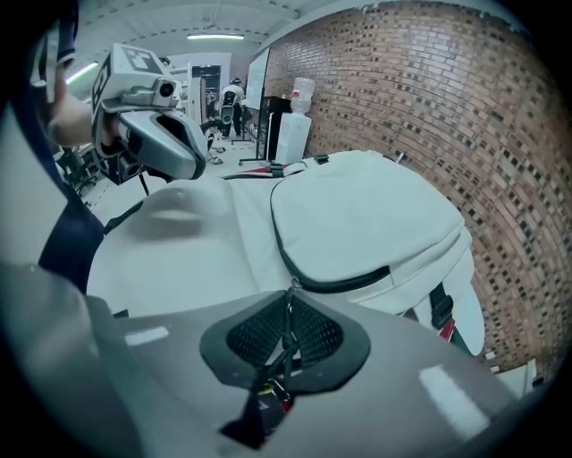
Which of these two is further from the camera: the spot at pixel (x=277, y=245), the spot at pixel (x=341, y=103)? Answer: spot at pixel (x=341, y=103)
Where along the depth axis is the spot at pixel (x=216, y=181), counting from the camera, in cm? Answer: 21.7
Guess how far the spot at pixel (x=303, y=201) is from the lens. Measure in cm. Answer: 19.8
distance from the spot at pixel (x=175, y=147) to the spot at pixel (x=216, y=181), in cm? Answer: 12.7
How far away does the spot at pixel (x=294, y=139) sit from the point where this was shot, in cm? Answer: 154.4
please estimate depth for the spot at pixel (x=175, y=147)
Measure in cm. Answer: 9.2
